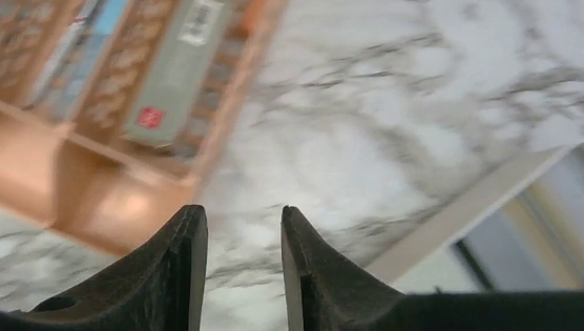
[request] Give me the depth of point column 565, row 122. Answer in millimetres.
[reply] 399 millimetres
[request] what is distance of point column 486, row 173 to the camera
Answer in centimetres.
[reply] 38.3 centimetres
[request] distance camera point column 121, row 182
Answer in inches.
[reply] 13.2 inches
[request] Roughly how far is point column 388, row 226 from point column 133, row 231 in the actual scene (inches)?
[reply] 7.7 inches
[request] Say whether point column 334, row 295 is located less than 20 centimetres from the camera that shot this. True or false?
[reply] true
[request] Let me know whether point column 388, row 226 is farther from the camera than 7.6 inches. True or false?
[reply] true
